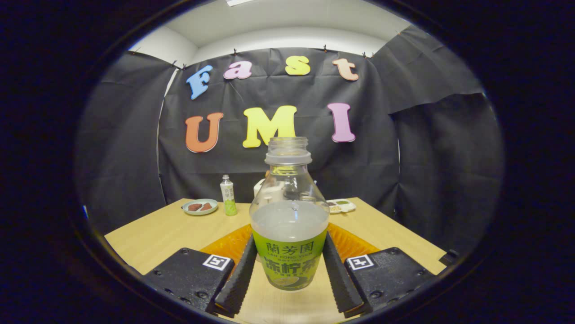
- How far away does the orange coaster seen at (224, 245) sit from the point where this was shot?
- That's 8.6 cm.
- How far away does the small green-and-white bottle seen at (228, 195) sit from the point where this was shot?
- That's 58.3 cm.
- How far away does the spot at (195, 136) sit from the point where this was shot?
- That's 81.7 cm.
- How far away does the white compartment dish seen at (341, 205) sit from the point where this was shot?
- That's 64.2 cm.
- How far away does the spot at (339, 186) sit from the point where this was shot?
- That's 87.7 cm.
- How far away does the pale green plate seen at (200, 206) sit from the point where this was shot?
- That's 61.7 cm.
